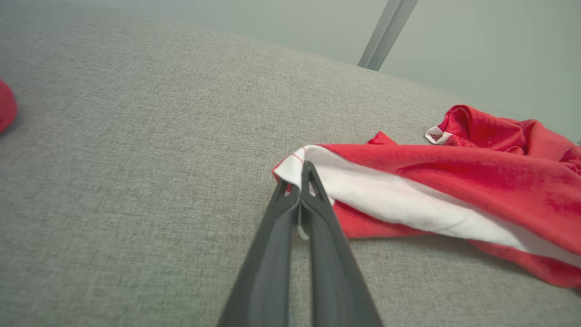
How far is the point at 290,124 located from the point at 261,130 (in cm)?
2.7

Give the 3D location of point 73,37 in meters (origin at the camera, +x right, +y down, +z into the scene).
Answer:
(-0.207, -0.114, 0.200)

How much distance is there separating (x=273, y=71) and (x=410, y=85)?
0.729ft

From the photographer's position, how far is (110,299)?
87 mm

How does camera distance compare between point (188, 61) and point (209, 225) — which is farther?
point (188, 61)

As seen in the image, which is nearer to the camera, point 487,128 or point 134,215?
point 134,215

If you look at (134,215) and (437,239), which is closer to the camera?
(134,215)

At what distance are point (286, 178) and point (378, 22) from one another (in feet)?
2.106

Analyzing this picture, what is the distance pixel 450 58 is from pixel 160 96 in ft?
2.550

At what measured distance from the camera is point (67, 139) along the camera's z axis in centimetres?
12.6

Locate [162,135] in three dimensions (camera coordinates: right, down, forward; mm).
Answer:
(-84, -14, 145)

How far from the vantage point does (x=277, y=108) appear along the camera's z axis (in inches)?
7.62

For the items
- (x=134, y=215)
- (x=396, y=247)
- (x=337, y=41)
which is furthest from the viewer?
(x=337, y=41)

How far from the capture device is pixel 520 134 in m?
0.195

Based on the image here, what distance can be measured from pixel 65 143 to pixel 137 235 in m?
0.076

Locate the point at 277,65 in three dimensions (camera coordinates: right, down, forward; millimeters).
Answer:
(-15, -105, 255)

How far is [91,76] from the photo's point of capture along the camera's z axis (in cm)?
16.7

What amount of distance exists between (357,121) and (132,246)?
192 millimetres

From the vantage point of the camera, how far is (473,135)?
20.9 centimetres

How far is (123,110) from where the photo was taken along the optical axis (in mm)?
150

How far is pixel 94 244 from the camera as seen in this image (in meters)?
0.097

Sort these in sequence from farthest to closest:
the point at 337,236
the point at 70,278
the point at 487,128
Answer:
the point at 487,128 → the point at 70,278 → the point at 337,236

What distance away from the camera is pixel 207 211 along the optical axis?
0.120m
